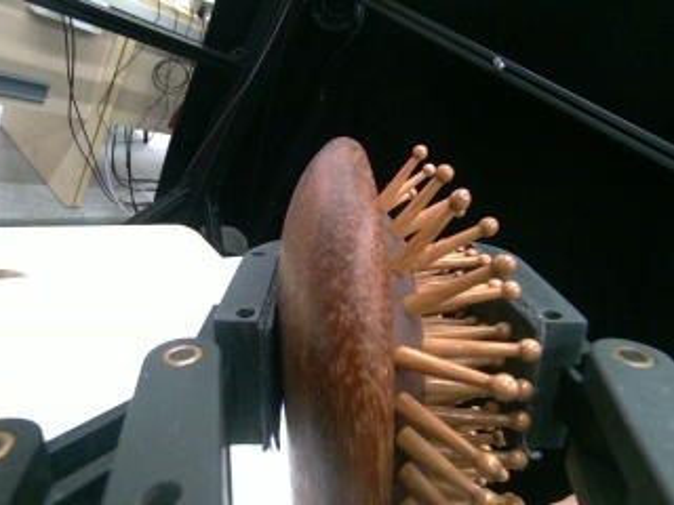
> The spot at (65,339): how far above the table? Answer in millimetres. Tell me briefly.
Measured up from the table, the spot at (65,339) is at 0 millimetres.
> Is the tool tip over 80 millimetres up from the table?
Yes.
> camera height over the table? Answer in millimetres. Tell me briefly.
The lens's height over the table is 251 millimetres.
